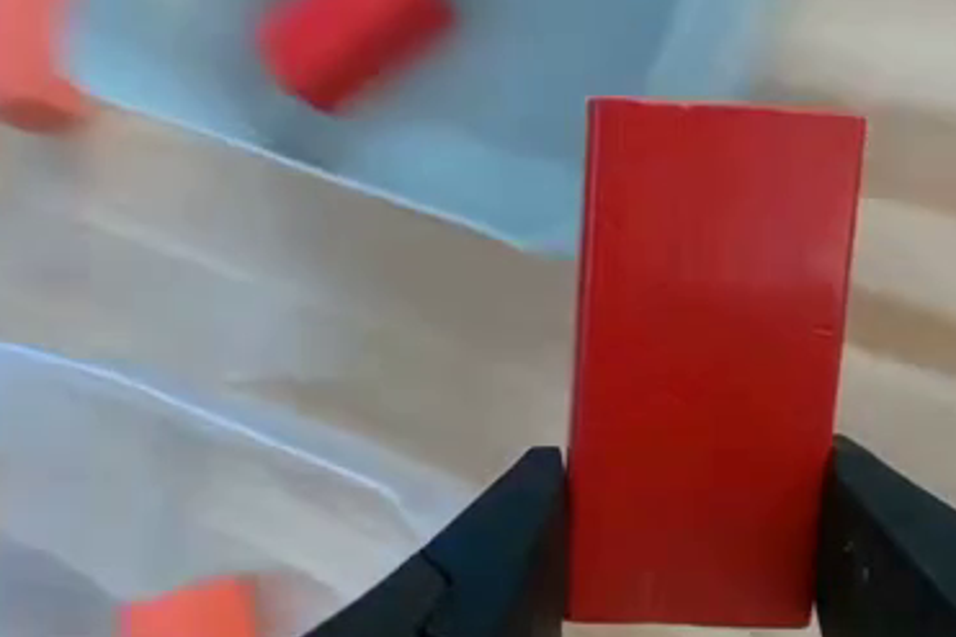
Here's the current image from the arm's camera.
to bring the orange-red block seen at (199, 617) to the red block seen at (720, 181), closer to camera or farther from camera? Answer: closer
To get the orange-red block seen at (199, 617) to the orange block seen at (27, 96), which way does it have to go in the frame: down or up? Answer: up
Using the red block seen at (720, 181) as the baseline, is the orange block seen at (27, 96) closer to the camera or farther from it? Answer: farther
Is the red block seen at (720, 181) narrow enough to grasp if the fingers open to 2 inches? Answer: yes
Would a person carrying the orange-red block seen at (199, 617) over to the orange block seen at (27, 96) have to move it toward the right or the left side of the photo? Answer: left
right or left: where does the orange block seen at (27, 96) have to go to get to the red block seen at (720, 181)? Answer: right
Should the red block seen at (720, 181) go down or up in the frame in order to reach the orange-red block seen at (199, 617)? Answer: down
